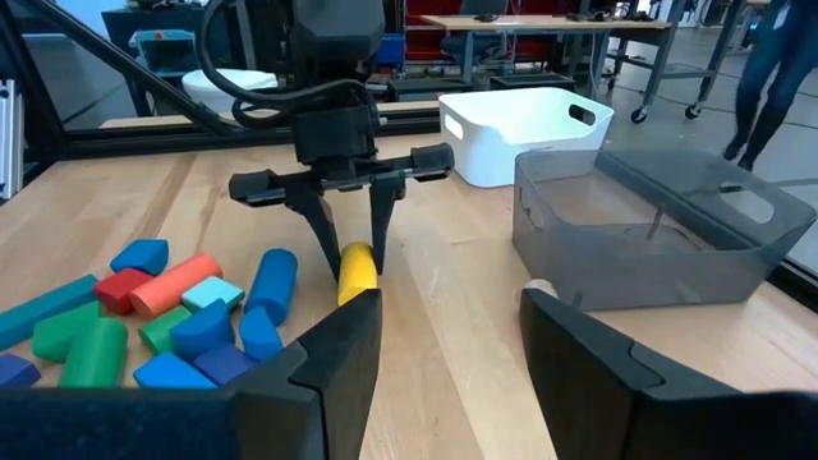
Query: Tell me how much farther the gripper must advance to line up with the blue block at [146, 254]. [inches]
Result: It's 8.9 inches.
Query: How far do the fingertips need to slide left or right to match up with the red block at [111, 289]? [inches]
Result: 9.4 inches left to line up with the red block at [111, 289].
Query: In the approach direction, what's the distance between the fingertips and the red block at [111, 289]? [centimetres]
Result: The red block at [111, 289] is 18.1 centimetres ahead.
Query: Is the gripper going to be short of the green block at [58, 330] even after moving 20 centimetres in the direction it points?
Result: no
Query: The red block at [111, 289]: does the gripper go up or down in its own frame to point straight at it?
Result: To aim directly at the red block at [111, 289], the end effector must shift, in its own frame, down.
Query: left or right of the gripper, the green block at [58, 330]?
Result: Left!
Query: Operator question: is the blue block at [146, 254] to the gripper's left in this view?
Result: yes
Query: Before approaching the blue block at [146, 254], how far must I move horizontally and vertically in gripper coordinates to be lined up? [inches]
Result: The in-plane displacement from the gripper axis to the blue block at [146, 254] amounts to 9.3 inches left and 3.4 inches down.
